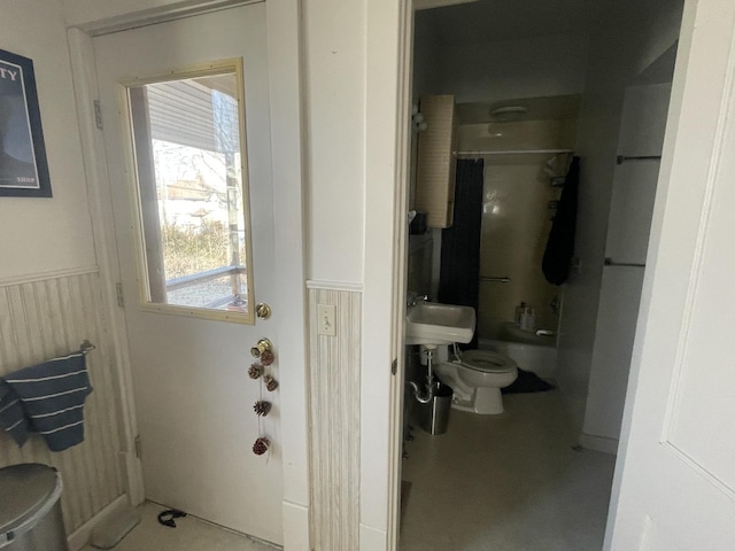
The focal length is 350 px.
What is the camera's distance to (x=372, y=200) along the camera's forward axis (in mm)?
1062

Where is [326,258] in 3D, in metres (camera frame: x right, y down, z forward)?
(-0.13, -0.05, 1.16)

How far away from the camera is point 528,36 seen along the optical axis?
8.57ft

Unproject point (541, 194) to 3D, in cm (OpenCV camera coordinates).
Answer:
(153, -71, 312)

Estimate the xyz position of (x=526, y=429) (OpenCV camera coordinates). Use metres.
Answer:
(1.05, 1.02, 2.34)

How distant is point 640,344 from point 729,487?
400 millimetres

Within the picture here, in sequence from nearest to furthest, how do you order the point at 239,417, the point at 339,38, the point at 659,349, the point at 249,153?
the point at 659,349, the point at 339,38, the point at 249,153, the point at 239,417

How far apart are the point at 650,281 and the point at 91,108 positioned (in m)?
2.00

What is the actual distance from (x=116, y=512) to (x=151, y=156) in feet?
5.20

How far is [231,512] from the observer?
1558 mm

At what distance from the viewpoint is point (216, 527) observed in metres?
1.59

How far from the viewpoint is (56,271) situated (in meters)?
1.33

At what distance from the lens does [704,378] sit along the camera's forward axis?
74 cm

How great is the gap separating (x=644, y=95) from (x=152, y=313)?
2.48 meters

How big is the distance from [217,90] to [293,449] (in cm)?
132

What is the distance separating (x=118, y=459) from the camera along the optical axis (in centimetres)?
163

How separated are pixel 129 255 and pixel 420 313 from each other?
1483 mm

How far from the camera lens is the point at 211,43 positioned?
1.20 metres

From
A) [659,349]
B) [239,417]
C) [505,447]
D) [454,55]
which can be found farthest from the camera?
[454,55]

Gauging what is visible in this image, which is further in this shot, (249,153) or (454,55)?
(454,55)

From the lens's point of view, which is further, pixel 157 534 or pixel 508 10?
pixel 508 10

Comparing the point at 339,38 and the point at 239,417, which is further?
the point at 239,417

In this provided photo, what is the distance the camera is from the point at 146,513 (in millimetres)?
1647
